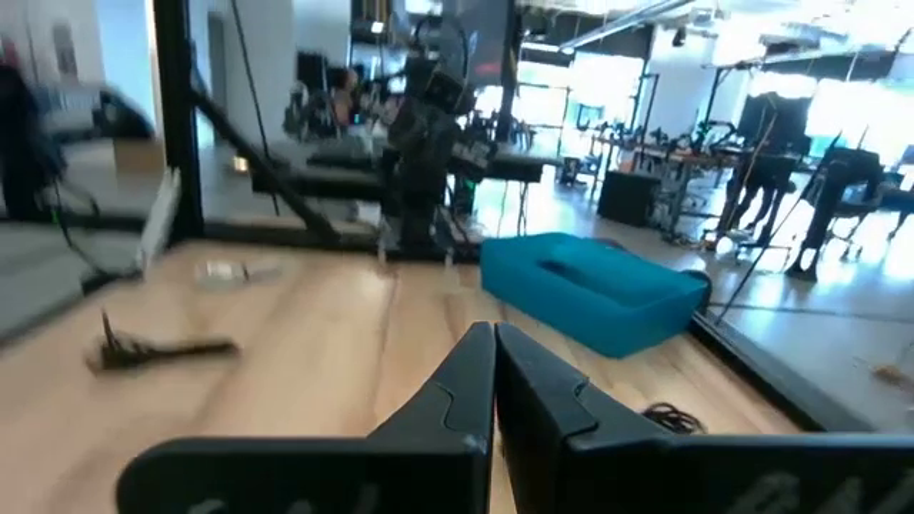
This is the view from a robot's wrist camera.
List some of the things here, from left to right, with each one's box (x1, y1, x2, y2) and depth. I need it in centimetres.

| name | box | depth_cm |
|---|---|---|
| black tool | [87, 311, 240, 373] | 40.2 |
| clear plastic object | [196, 260, 283, 290] | 59.6 |
| blue plastic bin | [481, 233, 705, 358] | 49.8 |
| black office chair | [558, 120, 610, 198] | 473.4 |
| black office chair | [804, 148, 894, 258] | 356.0 |

